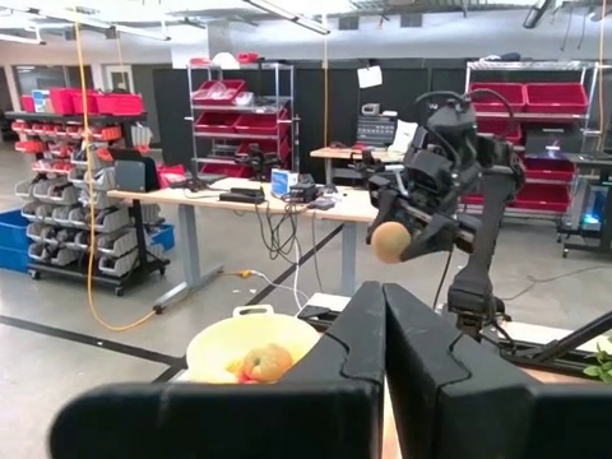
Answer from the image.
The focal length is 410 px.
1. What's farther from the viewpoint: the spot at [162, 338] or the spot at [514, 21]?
spot at [514, 21]
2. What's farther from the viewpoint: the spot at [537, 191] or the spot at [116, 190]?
spot at [537, 191]
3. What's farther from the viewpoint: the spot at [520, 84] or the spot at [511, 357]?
spot at [520, 84]
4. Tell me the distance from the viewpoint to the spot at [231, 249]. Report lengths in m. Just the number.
3.86
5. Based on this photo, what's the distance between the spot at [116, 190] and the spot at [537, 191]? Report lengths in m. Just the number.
3.85
